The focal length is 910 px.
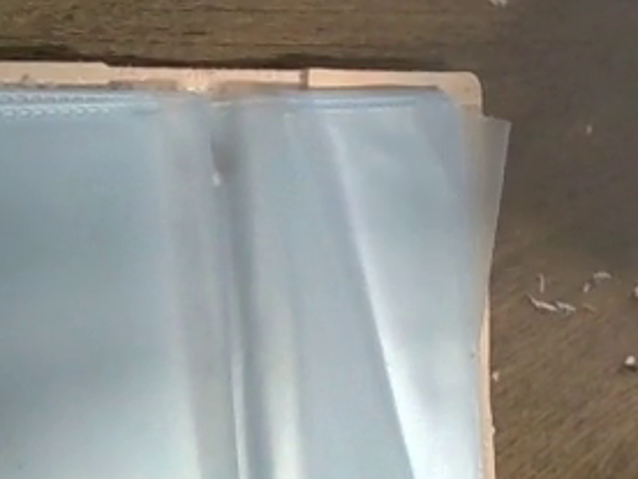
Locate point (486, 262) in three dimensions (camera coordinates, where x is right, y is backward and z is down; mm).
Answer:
(36, -200, 5)

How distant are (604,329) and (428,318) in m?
0.114

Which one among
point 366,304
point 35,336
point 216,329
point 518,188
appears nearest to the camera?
point 35,336

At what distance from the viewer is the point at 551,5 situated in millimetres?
246

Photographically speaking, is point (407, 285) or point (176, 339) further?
point (407, 285)

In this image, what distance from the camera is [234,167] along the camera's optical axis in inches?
5.67

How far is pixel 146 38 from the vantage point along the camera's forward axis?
13.7 cm

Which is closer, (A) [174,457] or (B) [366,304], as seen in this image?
(A) [174,457]

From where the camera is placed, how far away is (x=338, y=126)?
16.1 cm

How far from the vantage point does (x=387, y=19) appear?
0.187m

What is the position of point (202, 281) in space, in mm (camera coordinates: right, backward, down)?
(-18, -140, 7)

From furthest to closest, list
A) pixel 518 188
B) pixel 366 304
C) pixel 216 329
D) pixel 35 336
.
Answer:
1. pixel 518 188
2. pixel 366 304
3. pixel 216 329
4. pixel 35 336

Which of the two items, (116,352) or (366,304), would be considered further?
(366,304)

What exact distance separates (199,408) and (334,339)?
1.27 inches

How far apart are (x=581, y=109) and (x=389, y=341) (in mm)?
118

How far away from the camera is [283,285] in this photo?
153 millimetres

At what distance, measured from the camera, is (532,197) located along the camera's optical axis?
23.9 cm

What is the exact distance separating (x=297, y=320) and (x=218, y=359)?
0.018 m

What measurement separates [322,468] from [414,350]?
1.30 inches

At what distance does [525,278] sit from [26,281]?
0.150 meters

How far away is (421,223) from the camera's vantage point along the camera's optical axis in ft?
0.593

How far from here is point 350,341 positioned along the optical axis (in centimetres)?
16.6

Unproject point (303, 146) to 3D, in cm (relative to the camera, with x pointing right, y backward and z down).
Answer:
(-0.3, -15.5, -1.6)
